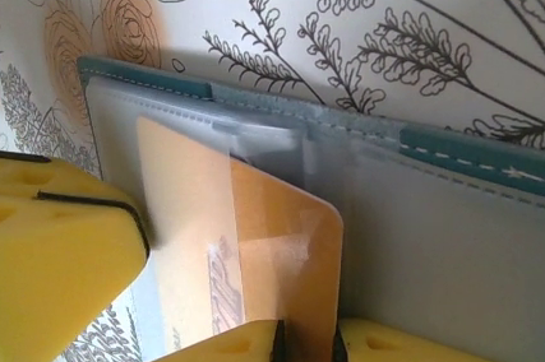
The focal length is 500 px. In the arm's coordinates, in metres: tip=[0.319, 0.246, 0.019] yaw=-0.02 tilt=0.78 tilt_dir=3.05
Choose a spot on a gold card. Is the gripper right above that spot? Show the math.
Gold card: at (275, 241)
Going straight down, the gripper lands at: (310, 341)
Error right in the image ≈ -0.008 m
Error up in the image ≈ 0.019 m
Image right, in the arm's axes = (cos(yaw), sin(yaw)) = (cos(-0.02), sin(-0.02)) = (1.000, -0.020)
Image up, in the arm's axes = (-sin(yaw), cos(yaw)) = (0.020, 1.000)
Move = error right × image right + error up × image up = -0.008 × (1.000, -0.020) + 0.019 × (0.020, 1.000) = (-0.008, 0.019) m
New position = tip + move = (0.319, 0.246) + (-0.008, 0.019) = (0.311, 0.265) m
Distance to move = √((-0.008)² + 0.019²) = 0.021 m
Lined up (within 0.02 m)? 0.021 ≥ 0.02, so no
